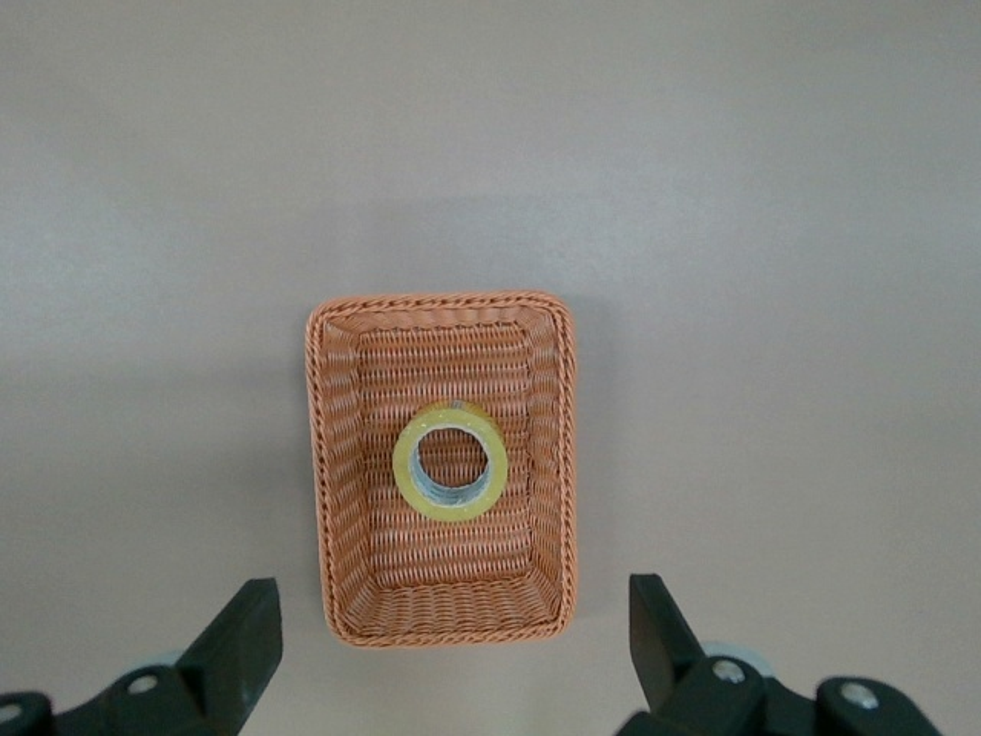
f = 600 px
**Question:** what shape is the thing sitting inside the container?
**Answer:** it's shaped like a ring.

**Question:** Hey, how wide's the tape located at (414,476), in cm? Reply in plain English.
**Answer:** About 11.0 cm, judging by the image.

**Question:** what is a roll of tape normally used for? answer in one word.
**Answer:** sticking

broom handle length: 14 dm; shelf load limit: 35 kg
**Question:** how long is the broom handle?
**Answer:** the broom handle is 14 dm long.

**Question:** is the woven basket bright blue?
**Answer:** no, it's orangey brown

